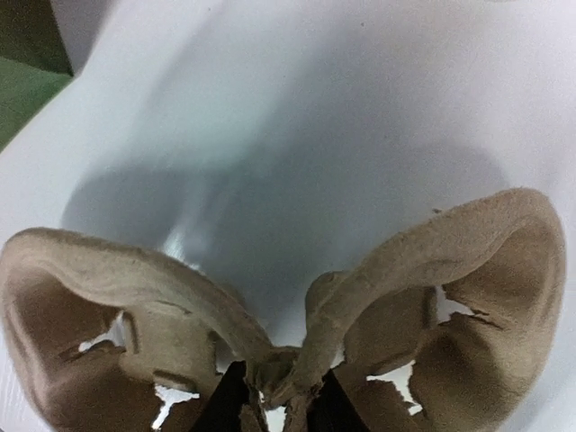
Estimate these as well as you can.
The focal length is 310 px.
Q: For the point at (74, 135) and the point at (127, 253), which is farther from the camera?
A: The point at (74, 135)
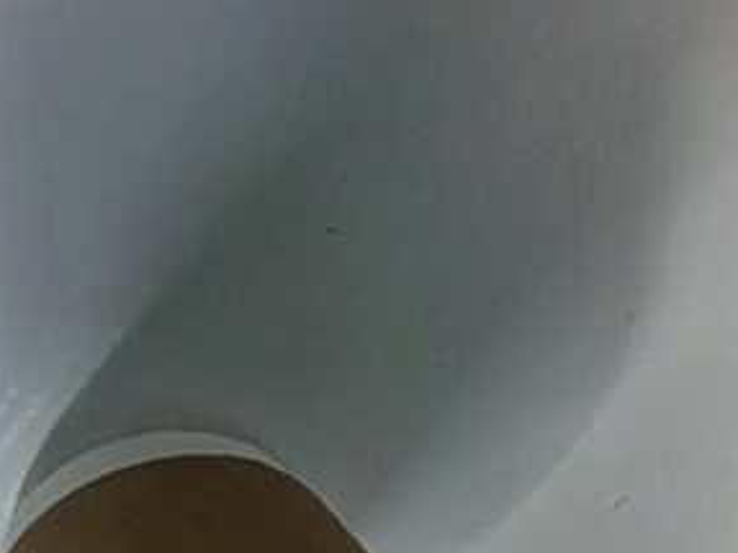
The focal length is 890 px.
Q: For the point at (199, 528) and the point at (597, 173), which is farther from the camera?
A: The point at (597, 173)
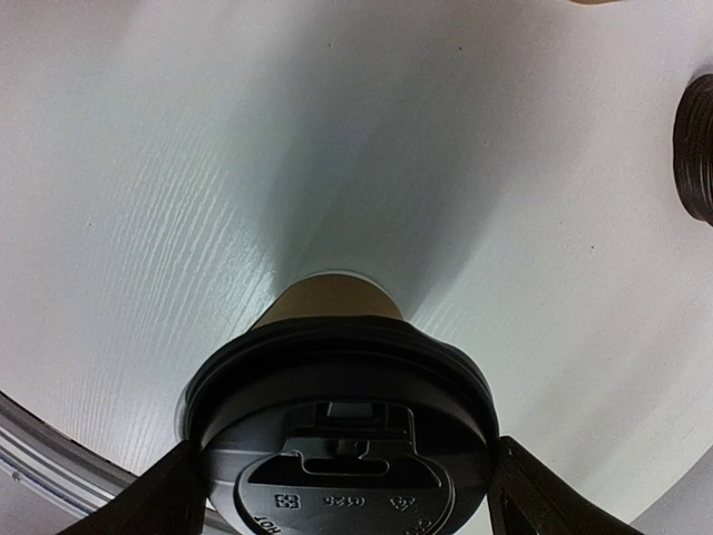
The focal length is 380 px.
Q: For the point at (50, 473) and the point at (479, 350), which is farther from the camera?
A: The point at (50, 473)
